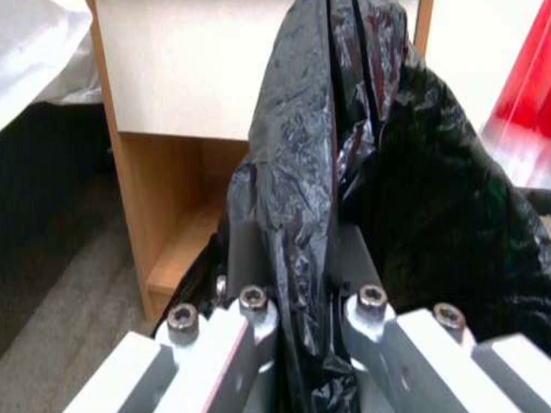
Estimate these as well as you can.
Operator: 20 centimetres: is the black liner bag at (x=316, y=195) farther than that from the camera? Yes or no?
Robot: no
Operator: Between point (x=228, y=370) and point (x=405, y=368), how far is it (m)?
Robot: about 0.040 metres
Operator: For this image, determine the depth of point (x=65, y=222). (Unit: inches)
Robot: about 31.6 inches
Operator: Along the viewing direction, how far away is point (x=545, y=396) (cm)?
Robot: about 6.8 centimetres
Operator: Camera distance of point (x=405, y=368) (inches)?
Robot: about 3.2 inches
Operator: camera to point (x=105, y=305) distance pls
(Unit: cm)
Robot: about 63.8 centimetres
